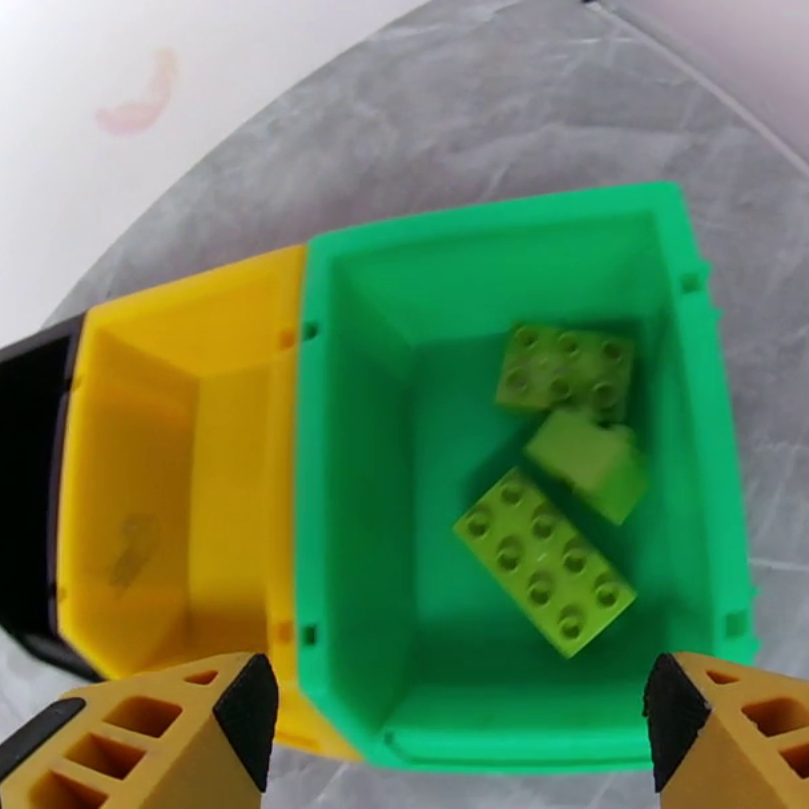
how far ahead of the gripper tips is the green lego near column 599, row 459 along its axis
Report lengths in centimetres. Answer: 9.4
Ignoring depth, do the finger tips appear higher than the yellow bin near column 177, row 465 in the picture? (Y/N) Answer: N
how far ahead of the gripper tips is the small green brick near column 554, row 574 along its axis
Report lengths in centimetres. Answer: 8.0
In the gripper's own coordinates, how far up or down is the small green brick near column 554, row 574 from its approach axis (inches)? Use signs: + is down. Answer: +1.9
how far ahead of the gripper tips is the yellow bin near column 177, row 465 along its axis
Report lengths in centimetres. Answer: 15.0
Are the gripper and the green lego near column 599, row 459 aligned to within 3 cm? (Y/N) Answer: N
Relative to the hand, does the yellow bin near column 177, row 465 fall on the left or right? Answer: left
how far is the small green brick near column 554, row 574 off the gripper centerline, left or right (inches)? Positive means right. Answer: +1.2
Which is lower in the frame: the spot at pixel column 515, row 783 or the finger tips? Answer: the spot at pixel column 515, row 783
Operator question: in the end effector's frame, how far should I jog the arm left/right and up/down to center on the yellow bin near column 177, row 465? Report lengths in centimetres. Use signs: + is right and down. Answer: (-13.7, +5.3)
